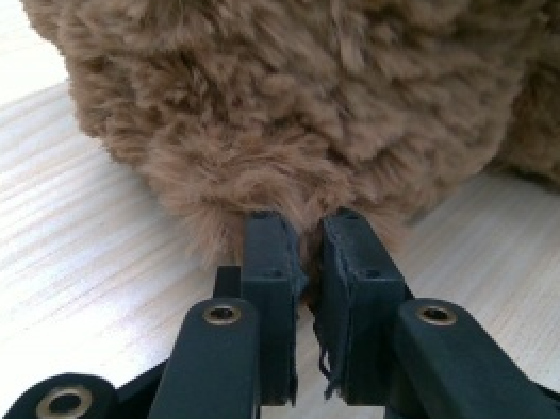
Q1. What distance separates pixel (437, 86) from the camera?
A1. about 4.1 inches

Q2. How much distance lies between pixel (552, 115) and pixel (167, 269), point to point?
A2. about 5.5 inches

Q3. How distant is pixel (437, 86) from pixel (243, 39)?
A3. about 1.7 inches

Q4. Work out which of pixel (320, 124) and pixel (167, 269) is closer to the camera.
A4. pixel (320, 124)

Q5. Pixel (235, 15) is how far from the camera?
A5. about 3.6 inches

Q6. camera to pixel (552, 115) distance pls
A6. about 6.4 inches

